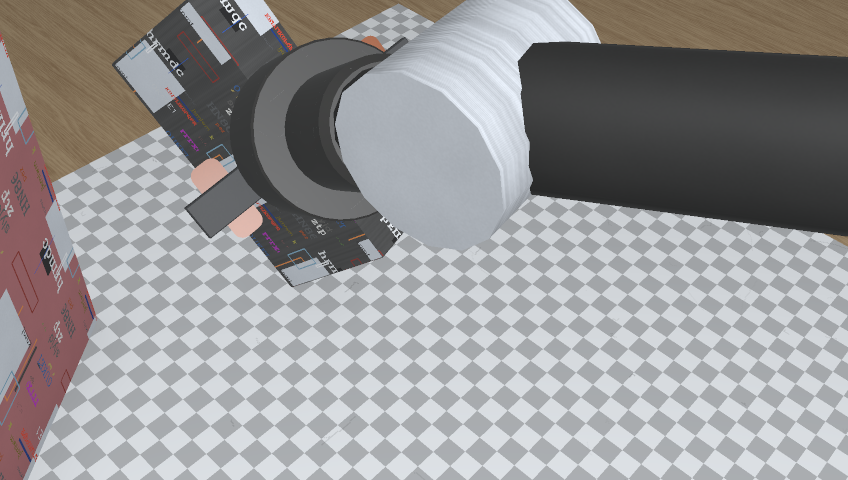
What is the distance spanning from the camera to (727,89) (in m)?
0.199

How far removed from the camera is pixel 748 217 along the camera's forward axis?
20.7 cm

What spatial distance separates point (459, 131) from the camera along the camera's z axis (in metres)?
0.210

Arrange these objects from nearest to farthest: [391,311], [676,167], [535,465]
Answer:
[676,167] → [535,465] → [391,311]

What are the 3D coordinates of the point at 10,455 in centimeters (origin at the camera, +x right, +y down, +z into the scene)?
(-20.3, 10.6, 43.4)

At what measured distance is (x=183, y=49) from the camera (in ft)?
1.467

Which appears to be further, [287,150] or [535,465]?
[535,465]

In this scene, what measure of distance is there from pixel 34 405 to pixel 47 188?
0.112 metres

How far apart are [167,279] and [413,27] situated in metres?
0.338

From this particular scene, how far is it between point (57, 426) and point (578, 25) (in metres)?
0.376

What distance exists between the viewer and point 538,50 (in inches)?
8.80

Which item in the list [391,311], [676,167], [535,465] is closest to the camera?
[676,167]

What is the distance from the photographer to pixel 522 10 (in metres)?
0.233

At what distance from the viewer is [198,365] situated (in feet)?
1.680

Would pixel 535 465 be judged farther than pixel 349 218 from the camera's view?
Yes

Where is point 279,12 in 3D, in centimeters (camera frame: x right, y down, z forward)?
(-39.7, -62.5, 243.4)

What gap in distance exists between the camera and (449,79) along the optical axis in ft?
0.689

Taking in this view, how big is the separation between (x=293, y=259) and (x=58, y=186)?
207mm

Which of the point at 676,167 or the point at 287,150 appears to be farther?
the point at 287,150

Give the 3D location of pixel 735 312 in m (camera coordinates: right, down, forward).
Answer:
(0.197, 0.046, 0.560)

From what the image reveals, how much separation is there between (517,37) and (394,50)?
198 millimetres

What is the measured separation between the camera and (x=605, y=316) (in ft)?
1.814

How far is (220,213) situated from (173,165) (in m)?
0.259
